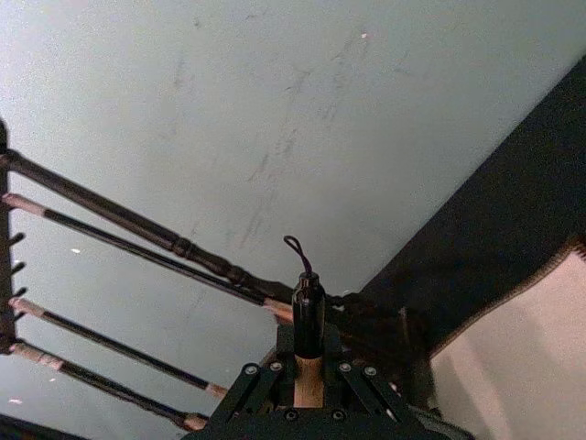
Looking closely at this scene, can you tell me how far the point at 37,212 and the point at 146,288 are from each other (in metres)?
0.321

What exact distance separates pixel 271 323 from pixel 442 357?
0.305 meters

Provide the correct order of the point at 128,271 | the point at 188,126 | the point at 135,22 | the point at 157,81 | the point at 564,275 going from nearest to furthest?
the point at 564,275 < the point at 135,22 < the point at 157,81 < the point at 188,126 < the point at 128,271

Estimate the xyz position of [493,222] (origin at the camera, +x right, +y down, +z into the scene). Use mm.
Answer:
(157, 2, 277)

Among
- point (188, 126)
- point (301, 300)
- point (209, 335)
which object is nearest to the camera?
point (301, 300)

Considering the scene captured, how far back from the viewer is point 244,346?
57.5 centimetres

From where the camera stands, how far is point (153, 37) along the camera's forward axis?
1.045ft

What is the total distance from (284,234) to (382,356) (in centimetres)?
20.4

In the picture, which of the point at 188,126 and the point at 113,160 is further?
the point at 113,160

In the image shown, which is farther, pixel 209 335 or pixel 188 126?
pixel 209 335

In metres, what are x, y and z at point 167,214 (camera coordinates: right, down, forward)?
(-0.150, -0.008, 0.437)

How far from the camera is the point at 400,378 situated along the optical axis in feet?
0.817

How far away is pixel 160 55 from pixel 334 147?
182mm

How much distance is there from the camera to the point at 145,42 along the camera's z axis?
322 millimetres

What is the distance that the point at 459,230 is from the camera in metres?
0.314

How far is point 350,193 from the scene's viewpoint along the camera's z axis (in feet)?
1.250

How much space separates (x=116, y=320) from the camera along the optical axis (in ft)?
1.923

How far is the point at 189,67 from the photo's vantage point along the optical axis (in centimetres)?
32.9

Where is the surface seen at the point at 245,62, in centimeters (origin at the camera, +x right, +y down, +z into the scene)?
(-4.0, -14.0, 32.0)

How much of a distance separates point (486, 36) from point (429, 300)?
0.711 feet

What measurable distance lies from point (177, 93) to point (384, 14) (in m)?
0.198

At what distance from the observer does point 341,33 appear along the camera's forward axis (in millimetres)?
294

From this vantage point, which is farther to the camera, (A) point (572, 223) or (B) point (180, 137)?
(B) point (180, 137)
